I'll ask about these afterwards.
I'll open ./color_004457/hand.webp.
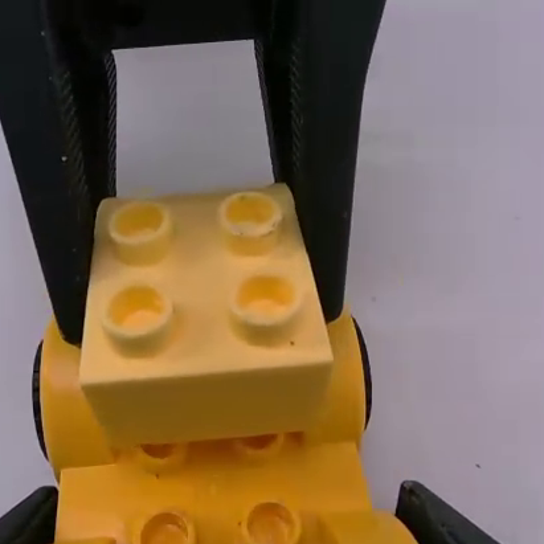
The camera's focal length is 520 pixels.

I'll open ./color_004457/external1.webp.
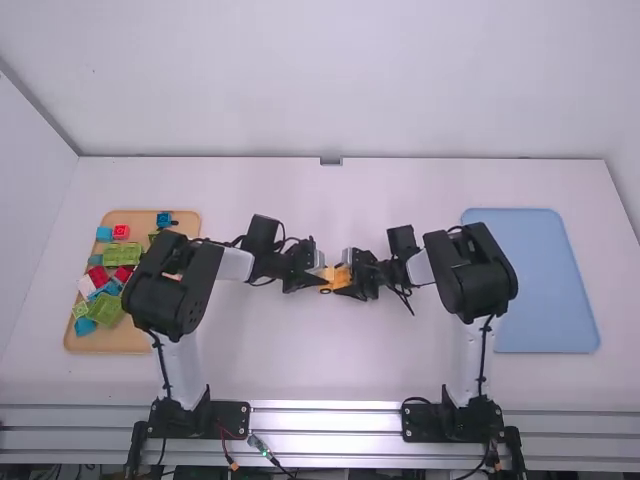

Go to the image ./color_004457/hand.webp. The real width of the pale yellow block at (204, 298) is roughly 3 cm.
